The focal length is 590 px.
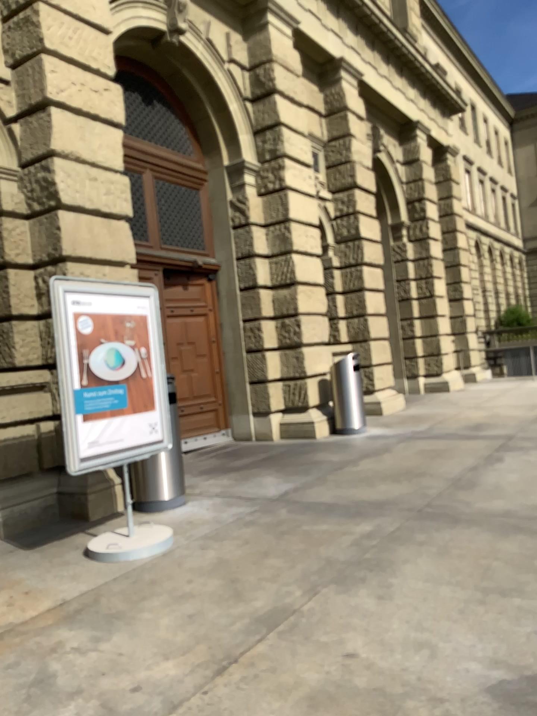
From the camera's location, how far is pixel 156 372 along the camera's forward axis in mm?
4949

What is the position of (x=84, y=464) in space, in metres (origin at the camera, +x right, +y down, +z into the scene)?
(-1.34, 0.83, 4.28)

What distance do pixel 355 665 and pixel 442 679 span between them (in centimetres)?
36

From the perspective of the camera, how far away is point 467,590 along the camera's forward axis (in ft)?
10.3

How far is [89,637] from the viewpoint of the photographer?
3.03 metres

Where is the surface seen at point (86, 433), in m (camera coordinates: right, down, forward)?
(-1.32, 0.61, 4.29)

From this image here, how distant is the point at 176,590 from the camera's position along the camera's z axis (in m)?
3.56

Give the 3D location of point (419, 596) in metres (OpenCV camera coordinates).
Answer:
(0.81, 1.30, 3.12)

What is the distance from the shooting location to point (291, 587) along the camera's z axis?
11.2 ft

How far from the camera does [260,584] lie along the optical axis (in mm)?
3496

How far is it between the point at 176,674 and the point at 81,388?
2284 mm

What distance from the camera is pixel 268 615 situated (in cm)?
307

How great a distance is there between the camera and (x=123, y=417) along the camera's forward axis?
4.62m

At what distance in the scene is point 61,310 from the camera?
418 cm

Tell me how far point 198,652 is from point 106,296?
2.71m
